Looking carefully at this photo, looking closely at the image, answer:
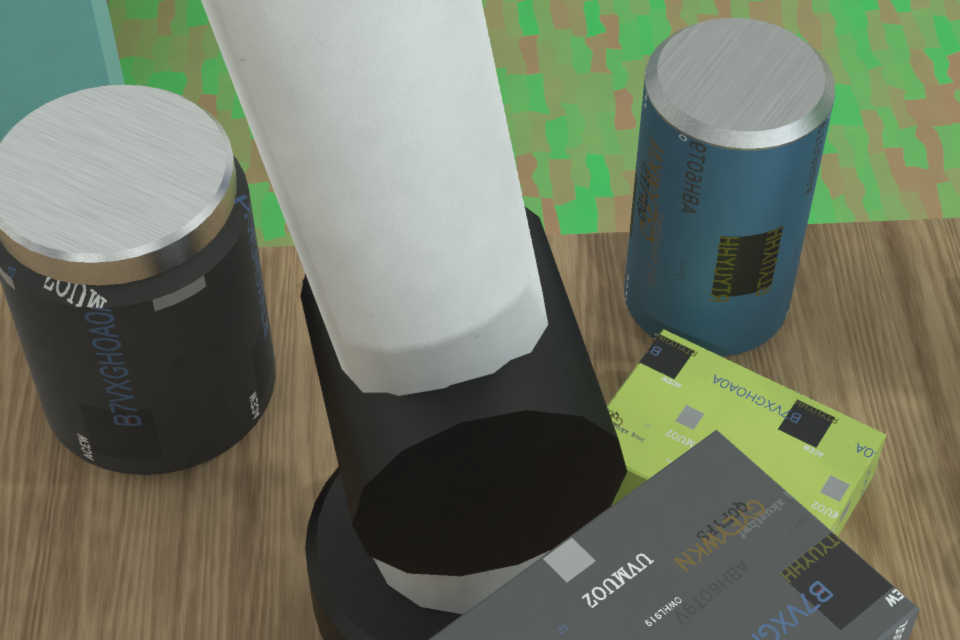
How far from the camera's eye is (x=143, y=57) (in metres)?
2.179

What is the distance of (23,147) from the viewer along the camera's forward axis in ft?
1.873

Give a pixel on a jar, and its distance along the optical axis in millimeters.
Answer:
[135, 278], 550 millimeters

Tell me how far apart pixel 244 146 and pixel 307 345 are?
1438 millimetres

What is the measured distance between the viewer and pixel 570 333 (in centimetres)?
49.3

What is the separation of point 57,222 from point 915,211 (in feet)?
5.242

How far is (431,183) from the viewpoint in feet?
1.315

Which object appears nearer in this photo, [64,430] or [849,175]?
[64,430]

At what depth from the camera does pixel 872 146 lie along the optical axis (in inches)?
81.72

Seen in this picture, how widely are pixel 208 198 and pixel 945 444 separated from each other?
11.40 inches

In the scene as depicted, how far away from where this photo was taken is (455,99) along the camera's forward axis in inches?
15.31

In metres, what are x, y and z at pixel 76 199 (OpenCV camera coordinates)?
(-0.131, -0.039, 0.556)

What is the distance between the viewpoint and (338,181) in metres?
0.396

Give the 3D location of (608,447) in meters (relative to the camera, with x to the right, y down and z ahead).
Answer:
(0.036, 0.036, 0.479)

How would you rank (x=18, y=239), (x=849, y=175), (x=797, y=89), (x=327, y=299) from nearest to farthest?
1. (x=327, y=299)
2. (x=18, y=239)
3. (x=797, y=89)
4. (x=849, y=175)

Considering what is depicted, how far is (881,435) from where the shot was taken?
611 millimetres

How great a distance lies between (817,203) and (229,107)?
2.383 ft
